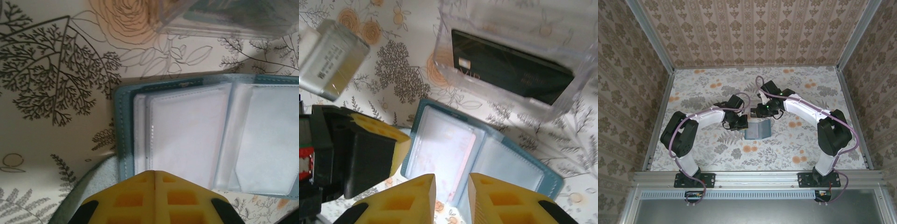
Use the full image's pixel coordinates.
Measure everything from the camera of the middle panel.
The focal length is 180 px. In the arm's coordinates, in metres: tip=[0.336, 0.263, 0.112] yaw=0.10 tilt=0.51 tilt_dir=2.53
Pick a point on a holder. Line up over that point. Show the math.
Holder: pixel (472, 149)
Going straight down, the gripper lands at: (486, 140)
Offset right in the image ~ -0.015 m
Offset up in the image ~ -0.012 m
Image right, in the arm's axes = (cos(yaw), sin(yaw)) = (cos(0.10), sin(0.10)) = (0.995, 0.100)
Image up, in the arm's axes = (-sin(yaw), cos(yaw)) = (-0.100, 0.995)
Move = offset right * image right + offset up * image up = -0.015 * (0.995, 0.100) + (-0.012) * (-0.100, 0.995) = (-0.014, -0.013) m
Goal = tip + move = (0.336, 0.263) + (-0.014, -0.013) = (0.322, 0.250) m
Distance to move = sqrt((-0.014)**2 + (-0.013)**2) = 0.019 m
Lined up already (within 0.02 m)? 0.019 < 0.02, so yes
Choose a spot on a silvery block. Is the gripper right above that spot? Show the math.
Silvery block: pixel (331, 60)
Going straight down, the gripper lands at: (486, 140)
Offset right in the image ~ -0.065 m
Offset up in the image ~ 0.064 m
Image right, in the arm's axes = (cos(yaw), sin(yaw)) = (cos(0.10), sin(0.10)) = (0.995, 0.100)
Image up, in the arm's axes = (-sin(yaw), cos(yaw)) = (-0.100, 0.995)
Move = offset right * image right + offset up * image up = -0.065 * (0.995, 0.100) + 0.064 * (-0.100, 0.995) = (-0.071, 0.057) m
Goal = tip + move = (0.336, 0.263) + (-0.071, 0.057) = (0.265, 0.320) m
Distance to move = sqrt((-0.071)**2 + 0.057**2) = 0.091 m
Lined up (within 0.02 m)? 0.091 >= 0.02, so no
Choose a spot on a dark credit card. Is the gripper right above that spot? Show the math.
Dark credit card: pixel (509, 65)
Going straight down, the gripper lands at: (486, 140)
Offset right in the image ~ 0.022 m
Offset up in the image ~ 0.063 m
Image right, in the arm's axes = (cos(yaw), sin(yaw)) = (cos(0.10), sin(0.10)) = (0.995, 0.100)
Image up, in the arm's axes = (-sin(yaw), cos(yaw)) = (-0.100, 0.995)
Move = offset right * image right + offset up * image up = 0.022 * (0.995, 0.100) + 0.063 * (-0.100, 0.995) = (0.016, 0.065) m
Goal = tip + move = (0.336, 0.263) + (0.016, 0.065) = (0.352, 0.328) m
Distance to move = sqrt(0.016**2 + 0.065**2) = 0.067 m
Lined up (within 0.02 m)? 0.067 >= 0.02, so no
